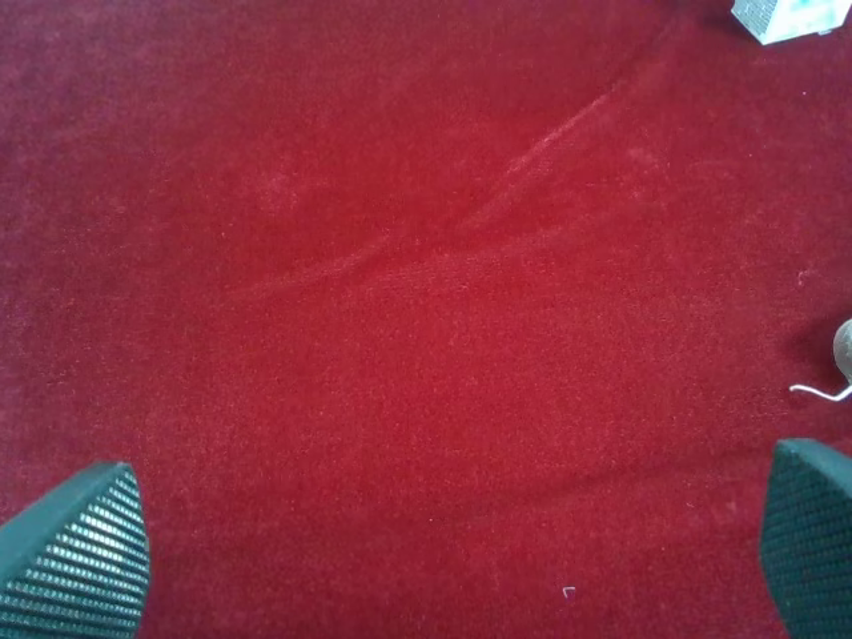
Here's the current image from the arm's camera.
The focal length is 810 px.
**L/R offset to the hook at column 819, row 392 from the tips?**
0.191 m to the right

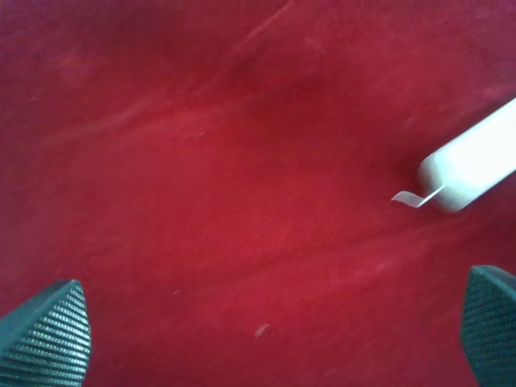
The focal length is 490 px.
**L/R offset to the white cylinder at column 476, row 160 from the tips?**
0.174 m to the right

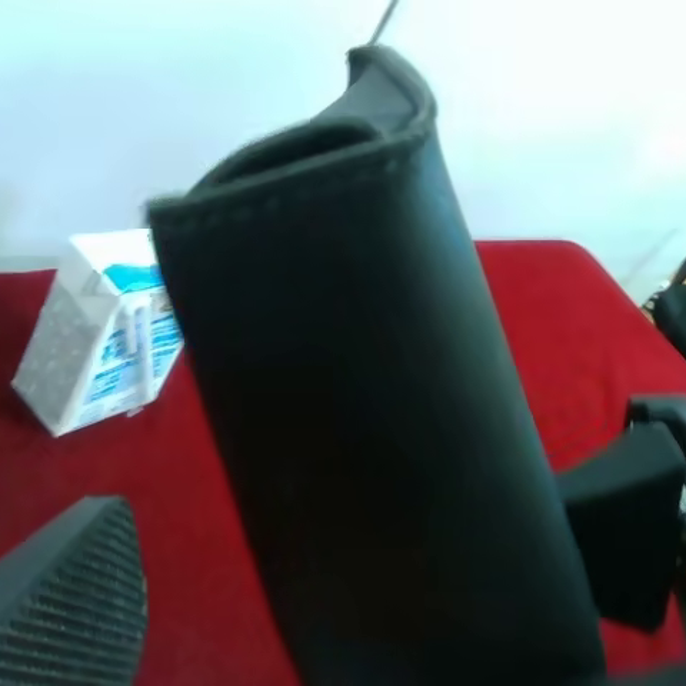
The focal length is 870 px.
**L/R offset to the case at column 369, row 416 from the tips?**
0.011 m to the left

